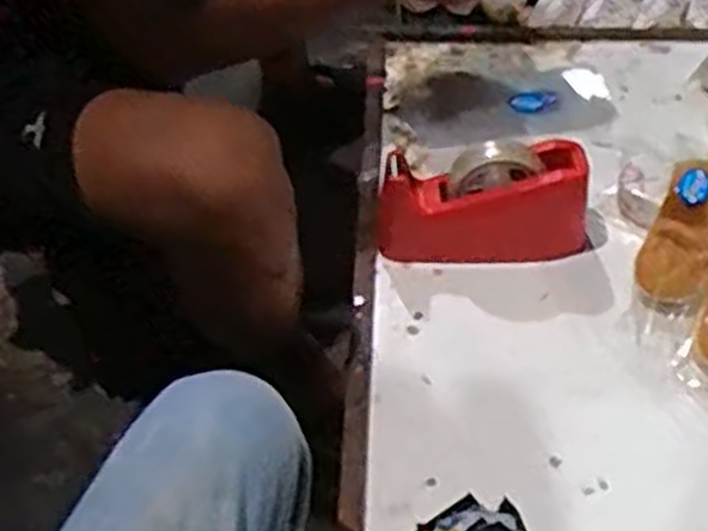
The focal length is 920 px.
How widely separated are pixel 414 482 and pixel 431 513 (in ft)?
0.089

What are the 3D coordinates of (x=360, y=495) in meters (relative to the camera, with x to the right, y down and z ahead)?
(0.008, 0.177, 0.734)

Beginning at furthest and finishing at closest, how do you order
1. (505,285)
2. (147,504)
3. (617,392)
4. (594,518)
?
(505,285)
(617,392)
(594,518)
(147,504)

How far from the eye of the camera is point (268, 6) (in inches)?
33.54

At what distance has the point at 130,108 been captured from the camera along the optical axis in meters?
0.703

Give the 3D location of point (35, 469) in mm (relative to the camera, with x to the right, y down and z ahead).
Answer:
(-341, 220, 1086)

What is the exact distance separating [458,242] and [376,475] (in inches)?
9.97

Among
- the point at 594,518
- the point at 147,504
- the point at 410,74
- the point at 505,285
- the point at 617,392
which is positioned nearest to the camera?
the point at 147,504

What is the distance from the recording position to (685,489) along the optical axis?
0.723 meters

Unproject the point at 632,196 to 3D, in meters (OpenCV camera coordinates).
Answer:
(0.282, -0.069, 0.900)

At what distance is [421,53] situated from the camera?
1136mm

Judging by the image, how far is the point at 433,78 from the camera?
43.85 inches

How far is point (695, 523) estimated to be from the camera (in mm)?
703

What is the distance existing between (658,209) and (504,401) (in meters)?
0.248

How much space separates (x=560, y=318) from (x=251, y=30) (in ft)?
1.286

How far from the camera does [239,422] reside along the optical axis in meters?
0.542

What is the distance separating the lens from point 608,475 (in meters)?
0.742

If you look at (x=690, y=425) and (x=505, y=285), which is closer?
(x=690, y=425)

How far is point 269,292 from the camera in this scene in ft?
2.500

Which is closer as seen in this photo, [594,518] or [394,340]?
[594,518]

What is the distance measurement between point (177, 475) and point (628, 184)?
1.876 feet

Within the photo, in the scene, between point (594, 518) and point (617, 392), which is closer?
point (594, 518)

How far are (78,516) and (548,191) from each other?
50.3 centimetres
